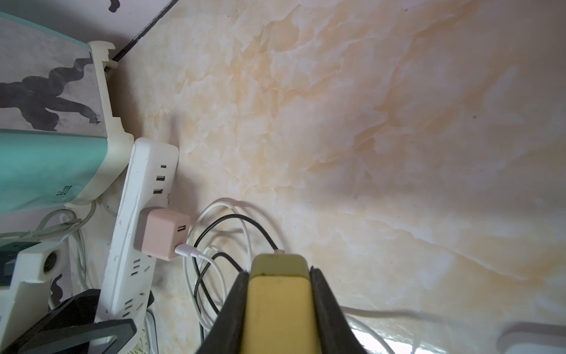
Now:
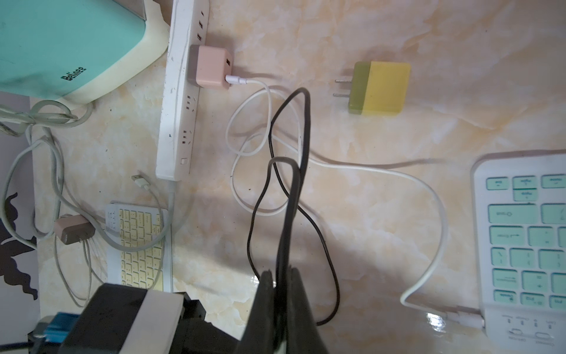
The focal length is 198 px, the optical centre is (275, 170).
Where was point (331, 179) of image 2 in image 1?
hidden
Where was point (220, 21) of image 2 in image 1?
[173, 121]
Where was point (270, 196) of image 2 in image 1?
hidden
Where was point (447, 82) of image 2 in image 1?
[427, 195]
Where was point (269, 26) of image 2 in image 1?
[212, 125]
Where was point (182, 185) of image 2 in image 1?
[159, 290]
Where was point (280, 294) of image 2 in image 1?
on the gripper
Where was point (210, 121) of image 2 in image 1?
hidden
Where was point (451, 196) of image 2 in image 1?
out of view
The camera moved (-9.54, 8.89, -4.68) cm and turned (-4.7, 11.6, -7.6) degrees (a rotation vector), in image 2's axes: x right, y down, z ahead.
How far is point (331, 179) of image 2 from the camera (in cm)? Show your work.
Match in image 1: hidden, so can't triangulate
Estimated depth ≈ 22.0 cm
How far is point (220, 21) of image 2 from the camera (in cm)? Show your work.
Match in image 1: (173, 121)
Lens distortion: small, but non-square pixels can throw off triangulation
Estimated depth ≈ 26.6 cm
